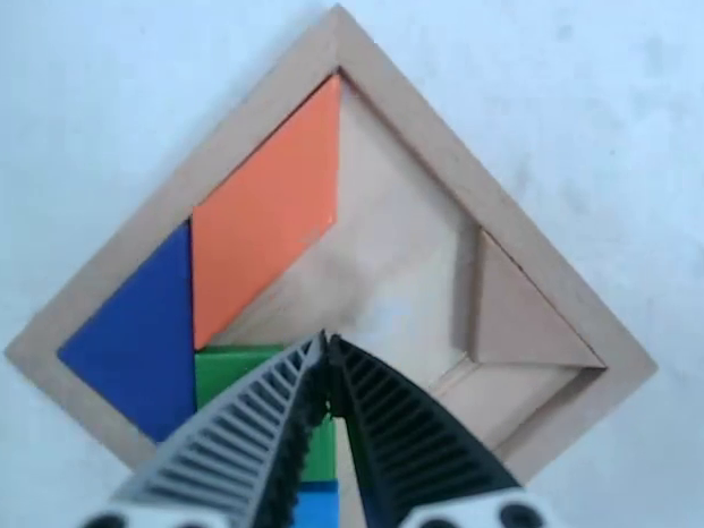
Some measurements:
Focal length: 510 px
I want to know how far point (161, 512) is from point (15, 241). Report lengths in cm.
I'd say 9.6 centimetres.
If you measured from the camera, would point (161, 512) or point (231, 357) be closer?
Point (161, 512), I think.
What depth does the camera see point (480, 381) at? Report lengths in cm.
Depth: 14.2 centimetres.
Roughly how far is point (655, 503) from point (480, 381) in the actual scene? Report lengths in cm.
That's roughly 6.5 centimetres.
